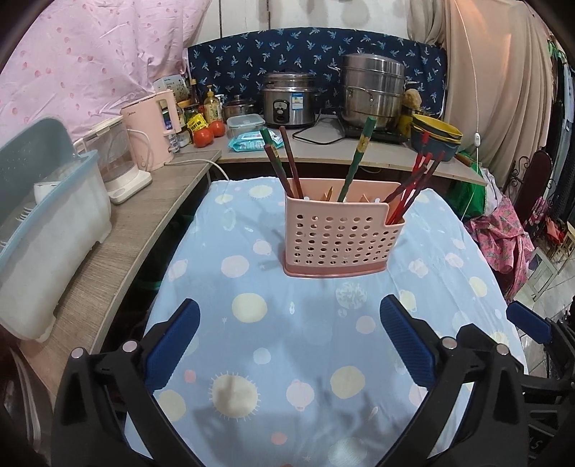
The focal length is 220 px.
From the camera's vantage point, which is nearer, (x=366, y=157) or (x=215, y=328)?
(x=215, y=328)

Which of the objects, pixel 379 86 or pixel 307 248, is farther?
pixel 379 86

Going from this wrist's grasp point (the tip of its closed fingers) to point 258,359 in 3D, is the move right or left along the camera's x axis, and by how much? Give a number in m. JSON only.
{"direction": "left", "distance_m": 0.040}

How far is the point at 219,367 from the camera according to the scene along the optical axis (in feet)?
0.810

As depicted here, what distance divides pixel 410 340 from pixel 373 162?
68.8cm

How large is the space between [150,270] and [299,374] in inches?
14.59

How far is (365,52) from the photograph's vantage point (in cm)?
80.8

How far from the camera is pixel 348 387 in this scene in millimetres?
227

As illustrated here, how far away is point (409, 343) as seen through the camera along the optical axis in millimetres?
76

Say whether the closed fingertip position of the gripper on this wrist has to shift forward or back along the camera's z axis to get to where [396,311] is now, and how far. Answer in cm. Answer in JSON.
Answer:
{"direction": "back", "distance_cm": 3.9}

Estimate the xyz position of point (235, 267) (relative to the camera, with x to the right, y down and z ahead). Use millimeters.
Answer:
(-91, 60, 373)

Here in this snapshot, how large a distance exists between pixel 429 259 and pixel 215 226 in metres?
0.450

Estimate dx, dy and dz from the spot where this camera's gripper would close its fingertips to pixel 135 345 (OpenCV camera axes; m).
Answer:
(-0.058, 0.008, -0.069)

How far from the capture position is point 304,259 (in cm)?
33.8

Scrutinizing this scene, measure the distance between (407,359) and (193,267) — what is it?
370 mm

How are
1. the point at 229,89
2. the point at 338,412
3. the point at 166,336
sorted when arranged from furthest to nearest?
the point at 229,89, the point at 338,412, the point at 166,336

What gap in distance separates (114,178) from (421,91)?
1.380 metres

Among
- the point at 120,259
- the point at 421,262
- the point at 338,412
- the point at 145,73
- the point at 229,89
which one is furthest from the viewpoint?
the point at 229,89

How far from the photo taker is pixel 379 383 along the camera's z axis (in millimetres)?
226

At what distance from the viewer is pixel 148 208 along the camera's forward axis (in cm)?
44.8

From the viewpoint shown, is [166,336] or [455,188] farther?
[455,188]

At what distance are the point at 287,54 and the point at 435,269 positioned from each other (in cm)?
115.0

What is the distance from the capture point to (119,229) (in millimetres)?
391

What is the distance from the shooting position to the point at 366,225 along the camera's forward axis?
294mm

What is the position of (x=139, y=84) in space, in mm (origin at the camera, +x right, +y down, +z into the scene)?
(-637, -639, 622)

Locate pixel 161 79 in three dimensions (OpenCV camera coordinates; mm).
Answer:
(-626, -761, 763)

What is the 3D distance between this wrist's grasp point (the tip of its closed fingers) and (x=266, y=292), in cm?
21.9
